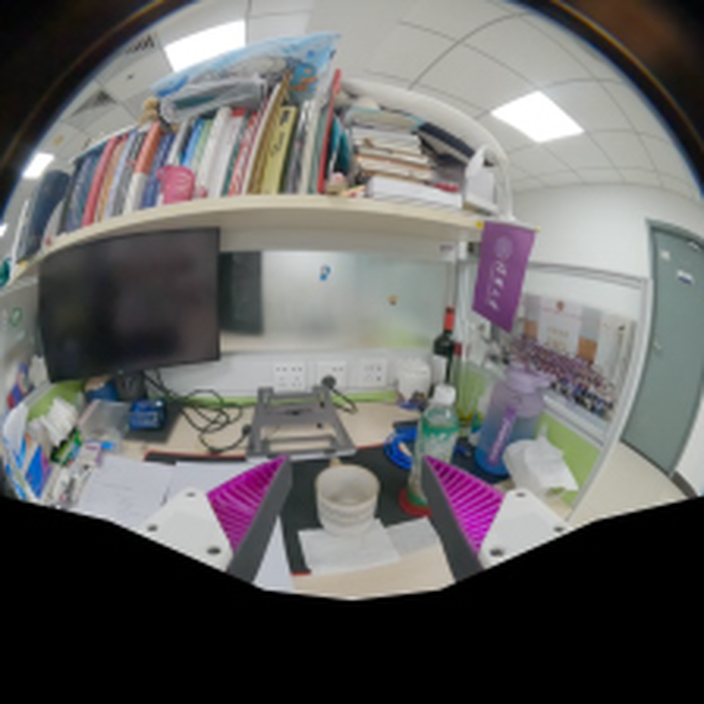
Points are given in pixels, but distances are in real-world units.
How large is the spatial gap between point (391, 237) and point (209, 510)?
71.7 cm

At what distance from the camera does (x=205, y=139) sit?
1.168 feet

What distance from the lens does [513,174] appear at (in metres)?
1.999

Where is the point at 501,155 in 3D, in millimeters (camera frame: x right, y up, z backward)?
(284, 374, -362)

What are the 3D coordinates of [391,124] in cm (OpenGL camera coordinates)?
(7.4, 43.7, -38.7)

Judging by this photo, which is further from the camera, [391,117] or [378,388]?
[378,388]

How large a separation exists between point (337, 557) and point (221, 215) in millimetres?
580

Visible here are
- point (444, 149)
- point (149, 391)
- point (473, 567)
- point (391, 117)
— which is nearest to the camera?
point (473, 567)

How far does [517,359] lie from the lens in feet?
1.721

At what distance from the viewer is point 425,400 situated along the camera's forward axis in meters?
0.713

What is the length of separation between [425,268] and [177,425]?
79.5 centimetres

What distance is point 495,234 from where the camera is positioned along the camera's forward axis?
1.465 ft

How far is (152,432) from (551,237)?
3.319 meters

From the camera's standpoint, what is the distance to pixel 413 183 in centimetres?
45.2

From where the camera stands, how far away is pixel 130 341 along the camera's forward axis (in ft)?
1.559

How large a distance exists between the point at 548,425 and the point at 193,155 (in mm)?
882

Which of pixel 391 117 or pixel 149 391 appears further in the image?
pixel 149 391

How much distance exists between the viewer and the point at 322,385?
69.1 centimetres

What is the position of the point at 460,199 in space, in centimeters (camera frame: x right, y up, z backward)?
(20.6, 29.1, -44.1)

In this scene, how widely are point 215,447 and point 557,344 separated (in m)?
0.717

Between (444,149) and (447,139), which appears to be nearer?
(447,139)

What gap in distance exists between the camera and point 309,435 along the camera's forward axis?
1.995 feet

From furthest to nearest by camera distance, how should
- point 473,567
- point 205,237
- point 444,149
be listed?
point 205,237, point 444,149, point 473,567
